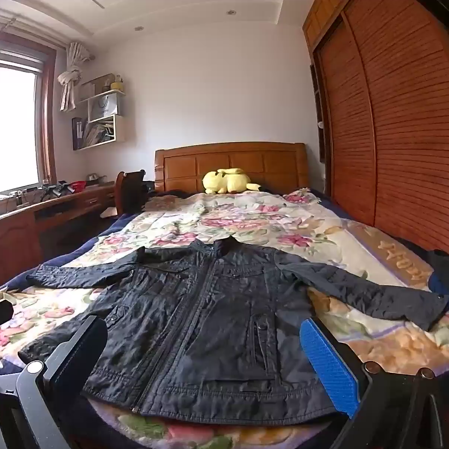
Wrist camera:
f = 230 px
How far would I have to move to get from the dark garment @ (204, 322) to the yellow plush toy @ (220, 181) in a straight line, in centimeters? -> 150.9 cm.
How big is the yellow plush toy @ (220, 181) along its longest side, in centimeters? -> 37.6 cm.
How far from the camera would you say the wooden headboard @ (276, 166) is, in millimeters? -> 1843 mm.
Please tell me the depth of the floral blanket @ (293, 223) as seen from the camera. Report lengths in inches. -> 42.2 in.
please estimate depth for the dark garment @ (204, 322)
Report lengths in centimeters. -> 42.0 cm.
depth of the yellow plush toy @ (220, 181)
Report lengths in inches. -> 69.0 in.
